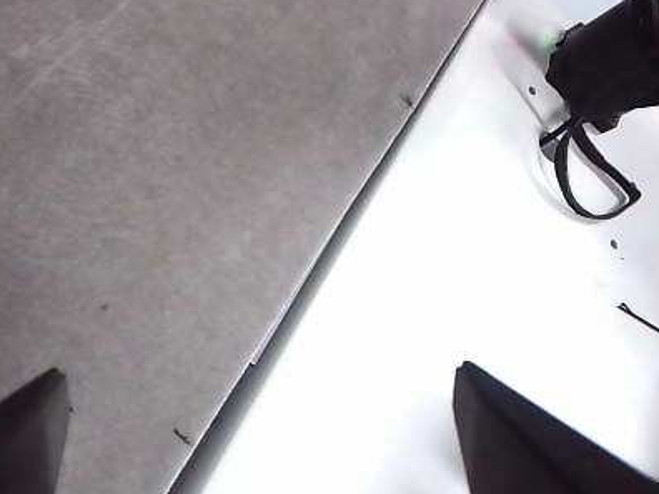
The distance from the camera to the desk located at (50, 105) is 302 mm.
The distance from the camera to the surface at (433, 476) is 362 mm.
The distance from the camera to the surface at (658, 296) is 488 mm.
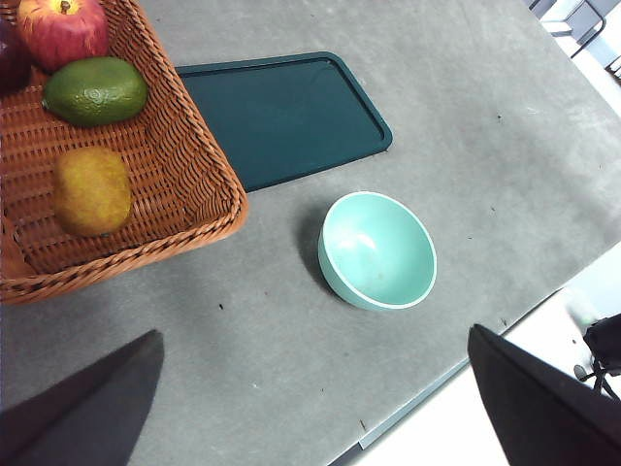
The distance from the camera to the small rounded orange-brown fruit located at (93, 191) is 322 mm.
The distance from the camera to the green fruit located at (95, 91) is 363 mm.
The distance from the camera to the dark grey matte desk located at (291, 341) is 389 mm.
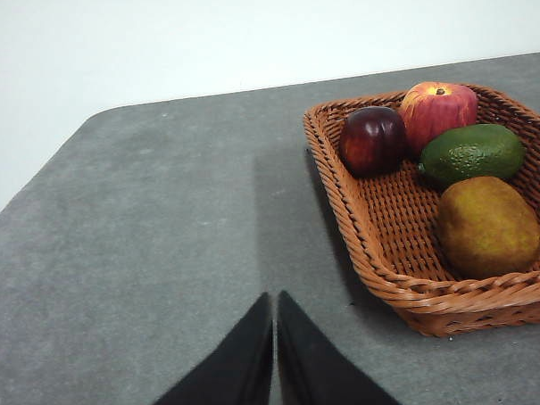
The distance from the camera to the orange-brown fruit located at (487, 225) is 240 mm.
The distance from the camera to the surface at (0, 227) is 407 mm.
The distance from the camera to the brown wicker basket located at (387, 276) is 203 mm.
